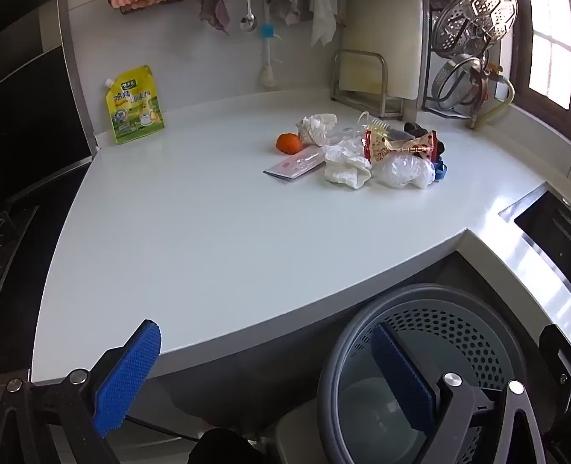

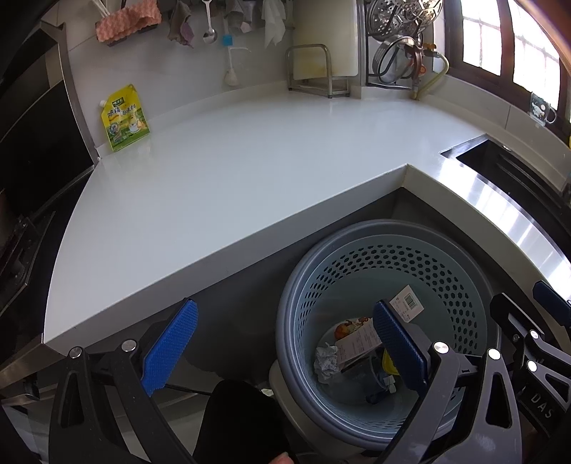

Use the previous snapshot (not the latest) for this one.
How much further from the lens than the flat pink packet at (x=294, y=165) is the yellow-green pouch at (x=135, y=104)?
14.2 cm
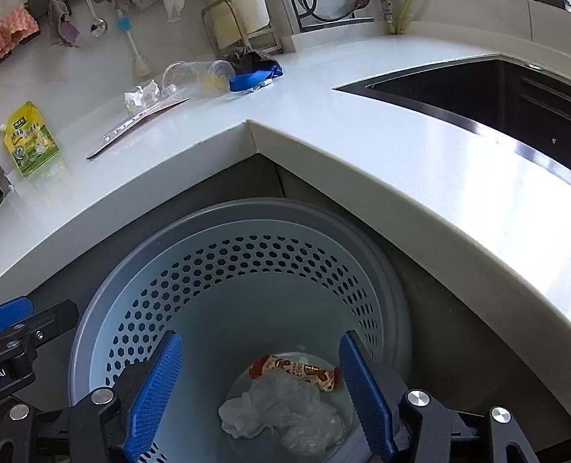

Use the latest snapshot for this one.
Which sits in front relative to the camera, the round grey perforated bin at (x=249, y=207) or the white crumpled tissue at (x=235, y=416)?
the round grey perforated bin
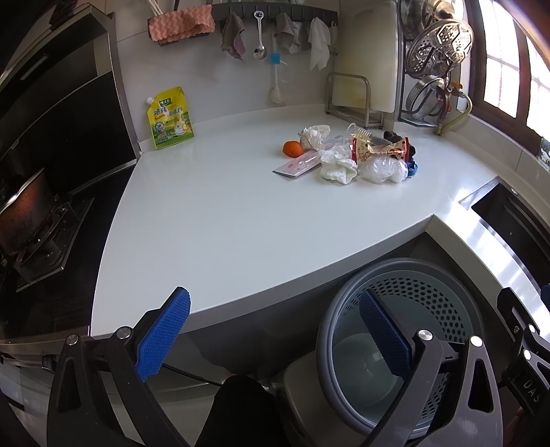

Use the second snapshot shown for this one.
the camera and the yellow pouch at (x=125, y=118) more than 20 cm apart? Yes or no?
yes
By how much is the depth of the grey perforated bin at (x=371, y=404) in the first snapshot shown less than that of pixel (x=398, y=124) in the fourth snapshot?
15.4 cm
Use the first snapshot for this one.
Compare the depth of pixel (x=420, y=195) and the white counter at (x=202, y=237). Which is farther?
pixel (x=420, y=195)
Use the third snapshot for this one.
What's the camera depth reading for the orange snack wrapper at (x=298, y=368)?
36.9 cm
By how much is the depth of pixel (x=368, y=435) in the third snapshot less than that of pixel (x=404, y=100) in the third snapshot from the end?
47.7 cm
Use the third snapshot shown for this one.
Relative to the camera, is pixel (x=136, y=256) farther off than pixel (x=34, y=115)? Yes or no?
no
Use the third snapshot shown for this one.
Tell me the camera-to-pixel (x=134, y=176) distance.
24.2 cm
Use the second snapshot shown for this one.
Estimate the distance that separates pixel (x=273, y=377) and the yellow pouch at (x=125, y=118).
75.4 cm
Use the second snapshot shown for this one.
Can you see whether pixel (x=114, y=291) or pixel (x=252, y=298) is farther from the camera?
pixel (x=252, y=298)
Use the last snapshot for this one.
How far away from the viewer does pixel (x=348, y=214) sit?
26.5 cm
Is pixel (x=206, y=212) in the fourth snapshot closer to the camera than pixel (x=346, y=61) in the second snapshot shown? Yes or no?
yes
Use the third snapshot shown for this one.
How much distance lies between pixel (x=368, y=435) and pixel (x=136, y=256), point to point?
26.1 cm
